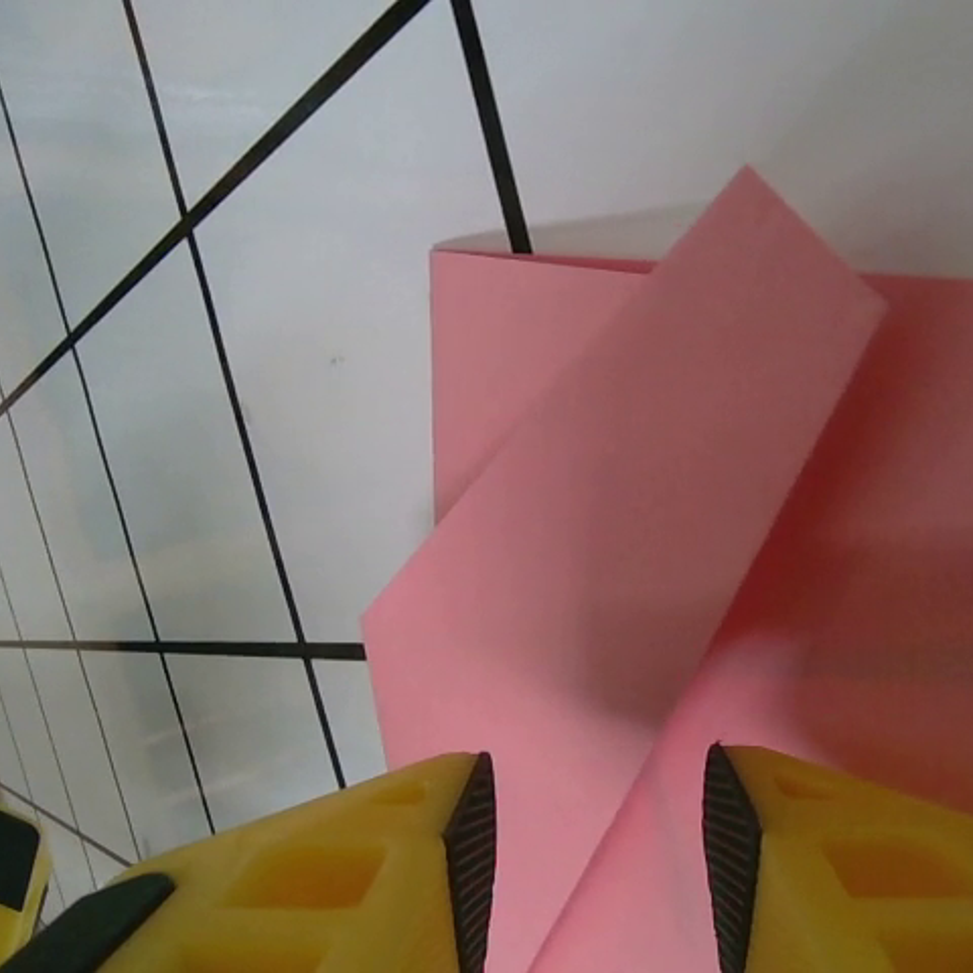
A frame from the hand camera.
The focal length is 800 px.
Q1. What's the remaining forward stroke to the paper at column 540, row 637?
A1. Approx. 3.1 centimeters.

